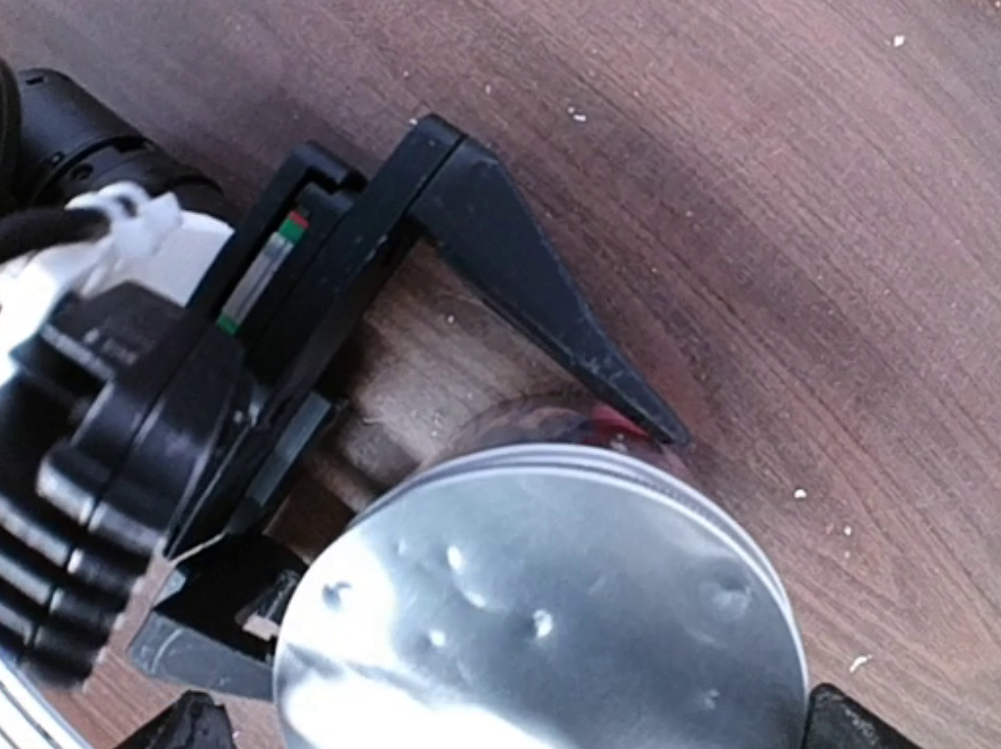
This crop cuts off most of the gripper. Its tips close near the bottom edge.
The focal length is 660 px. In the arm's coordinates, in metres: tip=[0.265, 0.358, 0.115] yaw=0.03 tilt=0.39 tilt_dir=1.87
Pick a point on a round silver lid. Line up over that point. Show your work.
Round silver lid: pixel (539, 656)
Where the gripper would land: (509, 737)
Error right in the image ≈ 0.004 m
Error up in the image ≈ 0.015 m
Image right, in the arm's axes = (cos(yaw), sin(yaw)) = (cos(0.03), sin(0.03)) = (1.000, 0.030)
Image up, in the arm's axes = (-sin(yaw), cos(yaw)) = (-0.030, 1.000)
Move = error right * image right + error up * image up = 0.004 * (1.000, 0.030) + 0.015 * (-0.030, 1.000) = (0.004, 0.015) m
New position = tip + move = (0.265, 0.358) + (0.004, 0.015) = (0.269, 0.373) m
Length of the move = sqrt(0.004^2 + 0.015^2) = 0.016 m
Lined up already (within 0.02 m)? 0.016 < 0.02, so yes
